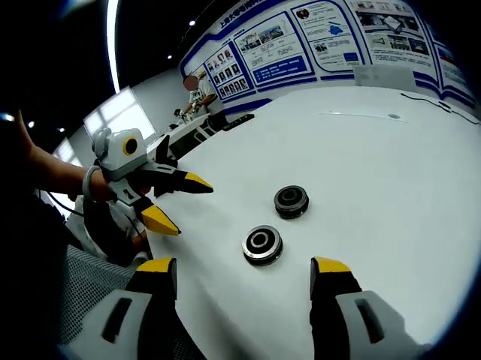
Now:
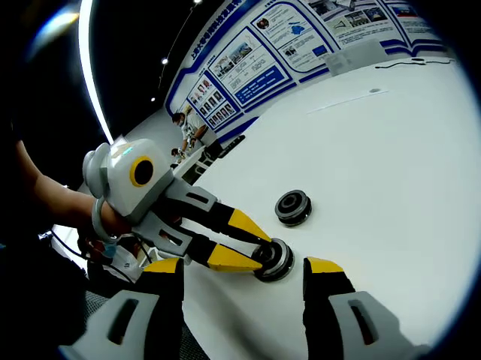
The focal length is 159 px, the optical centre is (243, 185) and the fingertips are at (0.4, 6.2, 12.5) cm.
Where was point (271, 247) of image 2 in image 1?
[265, 234]
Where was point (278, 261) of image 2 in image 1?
[269, 248]
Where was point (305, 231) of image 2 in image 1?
[300, 225]
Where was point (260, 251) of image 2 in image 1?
[253, 235]
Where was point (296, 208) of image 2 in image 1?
[295, 203]
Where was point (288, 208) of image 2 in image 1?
[287, 201]
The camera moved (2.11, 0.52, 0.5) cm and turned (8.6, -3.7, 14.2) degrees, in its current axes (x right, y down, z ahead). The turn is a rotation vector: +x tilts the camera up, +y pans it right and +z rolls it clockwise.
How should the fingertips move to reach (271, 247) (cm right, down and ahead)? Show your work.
Match in image 1: (265, 234)
Lens distortion: small
Without the rotation = (265, 234) rotated by (-8.6, 3.7, -14.2) degrees = (292, 253)
Parallax in x = 292 − 271 = 21 px
Pixels from centre = 292 − 243 = 49 px
Depth = (focal length × move right − pixels from centre × move ahead) ÷ parallax = (159 × 2.11 − 49 × 0.5) ÷ 21 = (335.49 − 24.5) ÷ 21 = 310.99 ÷ 21 = 14.8 cm
Right of the camera ≈ 2.8 cm
Down from the camera ≈ 6.3 cm
Offset = (right, down, depth) − fingertips = (2.8, 6.3, 14.8) − (0.4, 6.2, 12.5) = (2.4, 0.1, 2.3) cm
Is that point where the fingertips would close? no
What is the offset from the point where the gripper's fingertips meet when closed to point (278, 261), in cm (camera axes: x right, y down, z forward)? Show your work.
Match in image 1: (269, 248)
Lens distortion: small
Without the rotation = (269, 248) rotated by (-8.6, 3.7, -14.2) degrees = (301, 268)
Parallax in x = 301 − 278 = 23 px
Pixels from centre = 301 − 243 = 58 px
Depth = (focal length × move right − pixels from centre × move ahead) ÷ parallax = (159 × 2.11 − 58 × 0.5) ÷ 23 = (335.49 − 29) ÷ 23 = 306.49 ÷ 23 = 13.3 cm
Right of the camera ≈ 3.2 cm
Down from the camera ≈ 7.1 cm
Offset = (right, down, depth) − fingertips = (3.2, 7.1, 13.3) − (0.4, 6.2, 12.5) = (2.8, 0.9, 0.8) cm
Is that point where the fingertips would close? maybe
